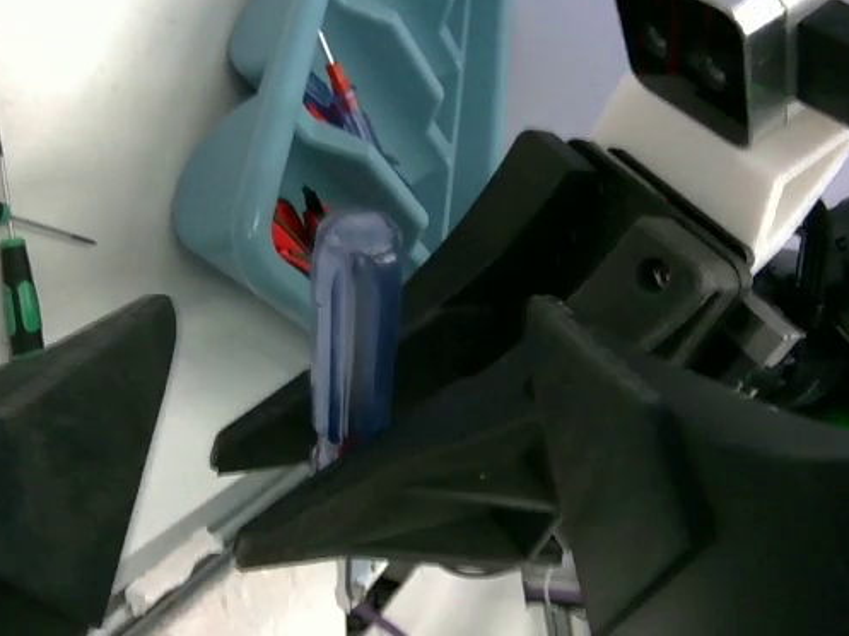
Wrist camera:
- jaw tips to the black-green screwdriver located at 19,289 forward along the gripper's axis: 7.5 cm
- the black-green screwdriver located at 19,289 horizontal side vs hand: Left
